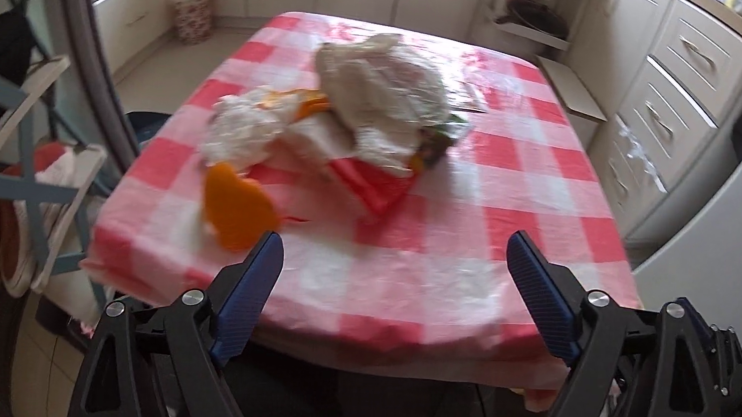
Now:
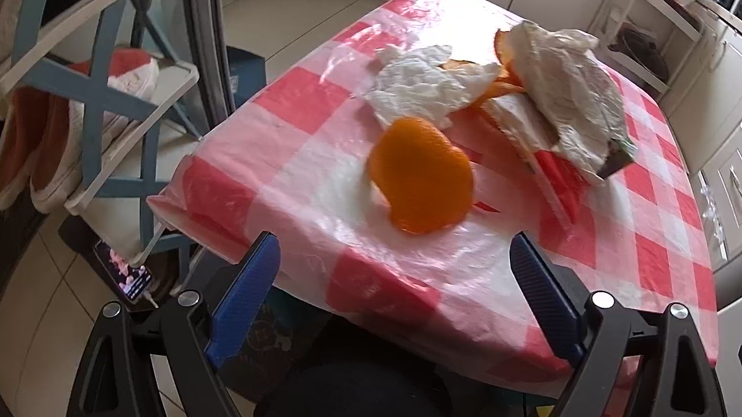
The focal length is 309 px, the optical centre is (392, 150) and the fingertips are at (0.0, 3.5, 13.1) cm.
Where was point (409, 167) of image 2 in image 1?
[220, 203]
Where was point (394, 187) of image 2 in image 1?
[216, 219]
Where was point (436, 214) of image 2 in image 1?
[249, 233]
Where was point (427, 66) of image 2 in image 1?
[246, 110]
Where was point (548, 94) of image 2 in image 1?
[351, 105]
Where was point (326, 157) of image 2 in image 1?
[176, 205]
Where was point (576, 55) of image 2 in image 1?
[378, 59]
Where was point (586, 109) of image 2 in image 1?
[388, 107]
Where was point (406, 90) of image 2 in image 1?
[228, 137]
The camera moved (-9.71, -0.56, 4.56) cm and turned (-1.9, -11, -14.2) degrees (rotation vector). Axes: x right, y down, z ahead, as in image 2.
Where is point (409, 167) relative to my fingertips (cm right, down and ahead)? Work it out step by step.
Match in image 1: (220, 203)
Lens distortion: too large to triangulate
Depth by eye ≈ 16.6 cm
Right of the camera = (x - centre x) * depth / focal length = (409 - 392) * 16.6 / 309 = 0.9 cm
Down from the camera = (y - centre y) * depth / focal length = (167 - 150) * 16.6 / 309 = 0.9 cm
From the fingertips = (right, down, depth) - fingertips = (0.9, 0.9, 16.6) - (0.0, 3.5, 13.1) = (0.9, -2.6, 3.5) cm
Between the fingers? no
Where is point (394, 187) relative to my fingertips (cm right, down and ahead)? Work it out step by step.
Match in image 1: (216, 219)
Lens distortion: too large to triangulate
Depth by eye ≈ 16.8 cm
Right of the camera = (x - centre x) * depth / focal length = (394 - 392) * 16.8 / 309 = 0.1 cm
Down from the camera = (y - centre y) * depth / focal length = (187 - 150) * 16.8 / 309 = 2.0 cm
From the fingertips = (right, down, depth) - fingertips = (0.1, 2.0, 16.8) - (0.0, 3.5, 13.1) = (0.1, -1.5, 3.7) cm
Between the fingers? no
